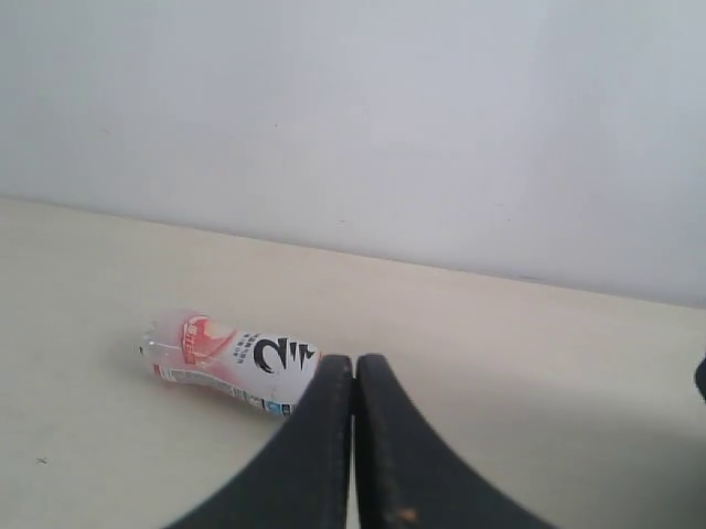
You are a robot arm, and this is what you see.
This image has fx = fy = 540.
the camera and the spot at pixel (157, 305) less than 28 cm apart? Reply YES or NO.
NO
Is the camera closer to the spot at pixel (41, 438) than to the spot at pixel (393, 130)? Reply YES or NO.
YES
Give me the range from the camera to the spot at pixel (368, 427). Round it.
9 cm
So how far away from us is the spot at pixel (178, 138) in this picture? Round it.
69 cm
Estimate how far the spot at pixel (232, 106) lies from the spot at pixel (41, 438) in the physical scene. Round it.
39 cm
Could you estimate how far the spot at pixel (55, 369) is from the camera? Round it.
52 cm
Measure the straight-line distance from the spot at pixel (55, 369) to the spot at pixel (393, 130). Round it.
42 cm
